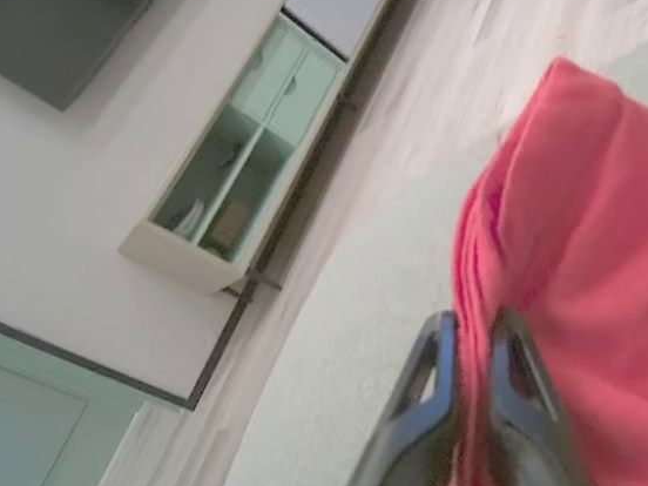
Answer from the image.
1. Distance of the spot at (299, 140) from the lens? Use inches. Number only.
90.2
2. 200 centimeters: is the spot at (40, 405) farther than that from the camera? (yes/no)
Yes.
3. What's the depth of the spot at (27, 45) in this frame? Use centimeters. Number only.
218.5
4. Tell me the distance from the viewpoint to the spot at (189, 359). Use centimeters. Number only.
228.7
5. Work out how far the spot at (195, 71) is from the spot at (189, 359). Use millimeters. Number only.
1133
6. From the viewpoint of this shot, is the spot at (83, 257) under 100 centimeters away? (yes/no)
No.
